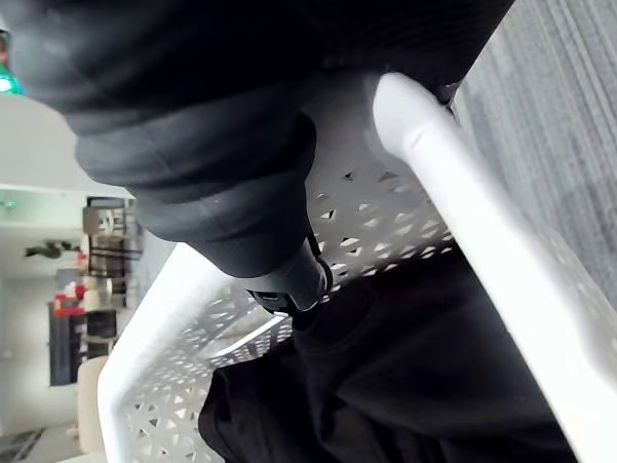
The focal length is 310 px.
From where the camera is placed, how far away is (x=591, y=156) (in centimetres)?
55.4

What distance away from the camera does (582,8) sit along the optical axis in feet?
1.742

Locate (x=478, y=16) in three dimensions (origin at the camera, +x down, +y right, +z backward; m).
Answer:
(-0.048, 0.038, -0.072)

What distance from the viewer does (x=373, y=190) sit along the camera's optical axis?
0.099 meters

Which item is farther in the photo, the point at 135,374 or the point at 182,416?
the point at 182,416

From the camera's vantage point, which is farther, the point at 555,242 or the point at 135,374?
the point at 135,374

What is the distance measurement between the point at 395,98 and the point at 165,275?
0.292ft

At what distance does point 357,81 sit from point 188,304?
0.087 m

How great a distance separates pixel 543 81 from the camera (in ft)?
1.931

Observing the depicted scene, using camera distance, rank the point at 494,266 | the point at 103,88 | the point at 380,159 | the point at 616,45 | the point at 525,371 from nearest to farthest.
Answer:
the point at 103,88 < the point at 494,266 < the point at 380,159 < the point at 525,371 < the point at 616,45

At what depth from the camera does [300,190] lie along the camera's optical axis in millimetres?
65

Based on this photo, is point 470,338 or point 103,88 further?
point 470,338

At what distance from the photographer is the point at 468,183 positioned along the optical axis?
2.59 inches

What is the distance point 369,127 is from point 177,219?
0.164 feet

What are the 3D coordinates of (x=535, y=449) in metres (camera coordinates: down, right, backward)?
(0.082, 0.085, -0.116)

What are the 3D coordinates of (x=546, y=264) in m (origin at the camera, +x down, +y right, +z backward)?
(0.007, 0.047, -0.063)

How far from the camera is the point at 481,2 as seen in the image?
2.73 inches

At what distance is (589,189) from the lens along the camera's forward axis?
55.9 centimetres

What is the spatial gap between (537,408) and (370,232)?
0.088 m

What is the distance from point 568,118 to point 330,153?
69.1 centimetres

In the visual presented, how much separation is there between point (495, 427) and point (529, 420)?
13 mm

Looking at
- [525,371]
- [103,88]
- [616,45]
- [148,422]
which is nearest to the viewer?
[103,88]

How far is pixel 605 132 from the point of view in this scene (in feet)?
1.775
